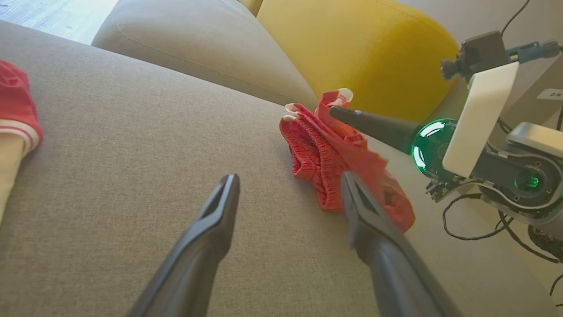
Query: Along the viewing direction, how far away is the yellow cushion at pixel column 353, row 35?
1) 80 cm
2) 149 cm
Result: 1)
Query: Give me the range from the camera to the point at column 327, row 128.
1) 12 cm
2) 28 cm
3) 18 cm
Result: 2)
Query: Would you say the point at column 351, row 295 lies more than 40 cm from where the camera is?
1) Yes
2) No
Result: 2)
Query: Need to know the nearer one: the point at column 470, row 64 or the point at column 226, row 32.
1) the point at column 470, row 64
2) the point at column 226, row 32
Result: 1)
Query: Quick one: depth of the point at column 356, row 151?
1) 69 cm
2) 44 cm
3) 28 cm
4) 18 cm
Result: 3)
Query: Find the distance between the point at column 31, row 39 and the camera.
1) 29 cm
2) 50 cm
3) 17 cm
4) 87 cm
Result: 1)
Query: Looking at this photo, what's the depth of the point at column 290, row 290?
1) 20 cm
2) 42 cm
3) 10 cm
Result: 1)
